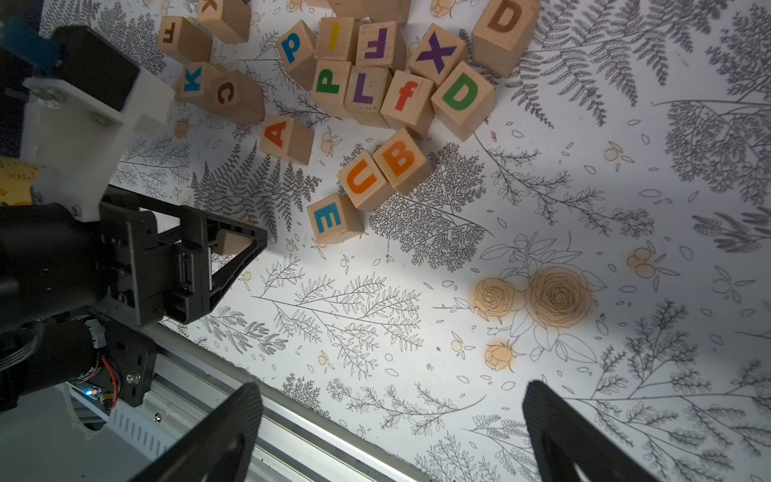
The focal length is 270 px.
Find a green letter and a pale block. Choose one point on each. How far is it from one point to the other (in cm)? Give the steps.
Green letter: pixel (461, 104), depth ~ 17.6 cm
Pale block: pixel (402, 163), depth ~ 18.8 cm
Offset in the image plane ~ 5.0 cm
Depth offset = 18.8 - 17.6 = 1.2 cm
Distance = sqrt(offset in the image plane**2 + depth offset**2) = sqrt(5.0**2 + 1.2**2) = 5.1 cm
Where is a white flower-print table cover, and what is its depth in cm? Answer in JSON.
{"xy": [571, 263], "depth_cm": 18.2}
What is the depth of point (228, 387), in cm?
27.4
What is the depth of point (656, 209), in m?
0.168
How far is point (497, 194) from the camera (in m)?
0.197
